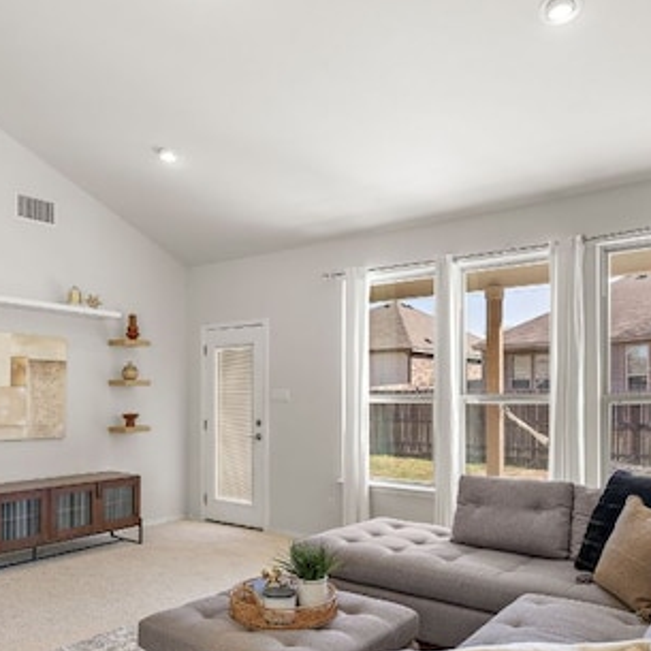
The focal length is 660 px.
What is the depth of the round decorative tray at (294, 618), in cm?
234.2
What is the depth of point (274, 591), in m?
2.383
